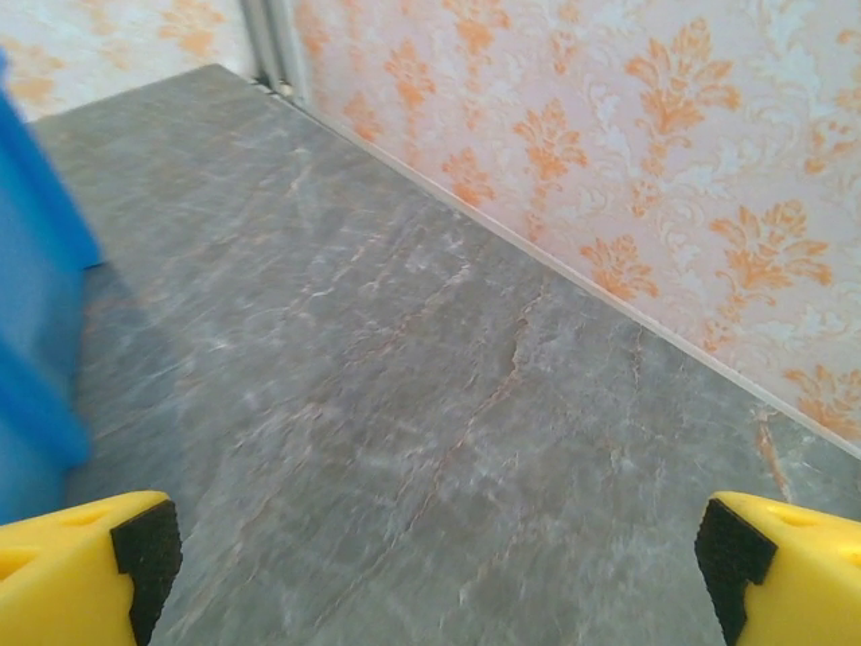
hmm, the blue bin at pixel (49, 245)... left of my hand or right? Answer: left
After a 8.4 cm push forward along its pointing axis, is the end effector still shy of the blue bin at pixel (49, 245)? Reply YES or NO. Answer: YES.
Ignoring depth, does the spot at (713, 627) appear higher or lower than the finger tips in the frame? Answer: Lower.
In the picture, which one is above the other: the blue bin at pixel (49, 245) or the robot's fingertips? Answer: The blue bin at pixel (49, 245).
